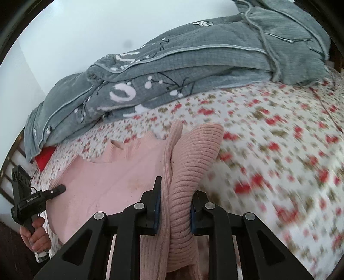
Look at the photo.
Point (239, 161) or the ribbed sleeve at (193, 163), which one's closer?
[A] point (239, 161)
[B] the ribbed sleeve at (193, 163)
B
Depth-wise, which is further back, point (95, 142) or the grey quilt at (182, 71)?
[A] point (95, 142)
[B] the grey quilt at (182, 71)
A
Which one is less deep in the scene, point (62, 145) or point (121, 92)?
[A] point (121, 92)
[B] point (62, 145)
A
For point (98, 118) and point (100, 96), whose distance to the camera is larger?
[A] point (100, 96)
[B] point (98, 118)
B
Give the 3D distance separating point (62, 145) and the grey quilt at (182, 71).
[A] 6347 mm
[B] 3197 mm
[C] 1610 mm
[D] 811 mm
D
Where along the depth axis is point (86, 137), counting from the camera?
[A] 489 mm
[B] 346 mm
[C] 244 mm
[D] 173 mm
A
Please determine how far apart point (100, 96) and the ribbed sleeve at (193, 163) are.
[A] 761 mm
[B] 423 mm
B
